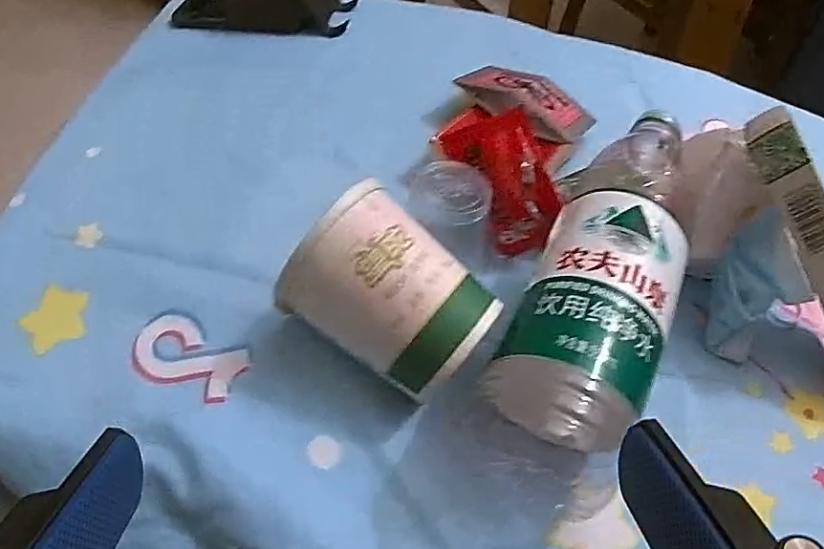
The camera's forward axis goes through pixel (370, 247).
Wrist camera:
Give three numbers, x, y, z, in centimeters: the position of the paper cup relative to the camera, with axes x right, y down, z forward.
(0.5, 0.8, 20.9)
Estimate the camera-relative 3D coordinates of the blue face mask. Units: centimeters. Axes: x right, y down, z forward.
(17.5, 1.5, 23.6)
